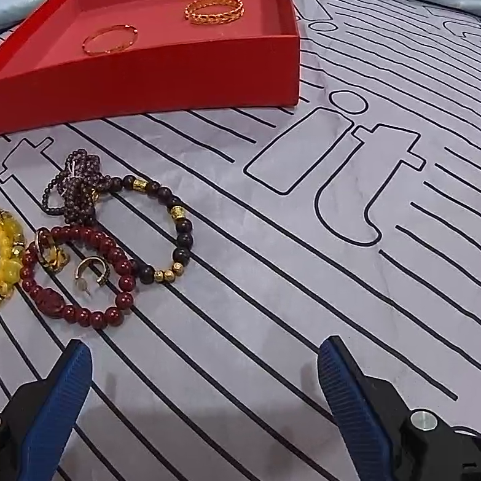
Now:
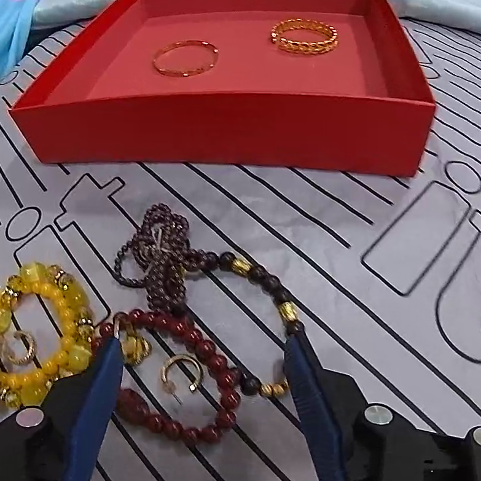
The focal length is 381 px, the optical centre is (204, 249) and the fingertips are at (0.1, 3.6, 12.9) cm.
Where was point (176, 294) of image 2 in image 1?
[85, 207]
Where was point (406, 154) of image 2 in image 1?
[282, 85]
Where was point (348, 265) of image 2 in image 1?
[232, 175]
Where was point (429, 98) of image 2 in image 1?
[294, 33]
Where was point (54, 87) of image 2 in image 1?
out of view
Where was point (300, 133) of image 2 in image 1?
[188, 78]
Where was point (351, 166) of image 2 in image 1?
[238, 102]
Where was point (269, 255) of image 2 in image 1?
[165, 175]
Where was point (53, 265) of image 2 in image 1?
out of view
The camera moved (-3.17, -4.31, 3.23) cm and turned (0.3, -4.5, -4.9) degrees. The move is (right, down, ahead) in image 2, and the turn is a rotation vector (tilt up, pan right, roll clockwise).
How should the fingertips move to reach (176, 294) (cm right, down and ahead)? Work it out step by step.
Match in image 1: (85, 207)
Lens distortion: small
With the camera's turn undone = (85, 207) rotated by (-0.3, 4.5, 4.9) degrees = (121, 201)
Shift in y = 201 - 294 = -93 px
Pixels from centre = 201 - 249 = -48 px
Depth = (focal length × move down - pixels from centre × move ahead) / shift = (381 × (-4.31) - (-48) × 3.23) / (-93) = (-1642.11 - (-155.04)) / (-93) = -1487.07 / (-93) = 16.0 cm
Right of the camera = (x - centre x) × depth / focal length = (176 - 204) × 16.0 / 381 = -1.2 cm
Down from the camera = (y - centre y) × depth / focal length = (294 - 249) × 16.0 / 381 = 1.9 cm
From the fingertips = (right, down, depth) - fingertips = (-1.2, 1.9, 16.0) - (0.1, 3.6, 12.9) = (-1.3, -1.7, 3.1) cm
Would closing now pinch that exact spot? no
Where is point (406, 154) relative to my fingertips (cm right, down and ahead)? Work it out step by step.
Match in image 1: (282, 85)
Lens distortion: too large to triangulate
Estimated depth ≈ 17.0 cm
Right of the camera ≈ 10.3 cm
Down from the camera ≈ -4.8 cm
From the fingertips = (right, down, depth) - fingertips = (10.3, -4.8, 17.0) - (0.1, 3.6, 12.9) = (10.2, -8.4, 4.1) cm
Would closing now pinch that exact spot? no
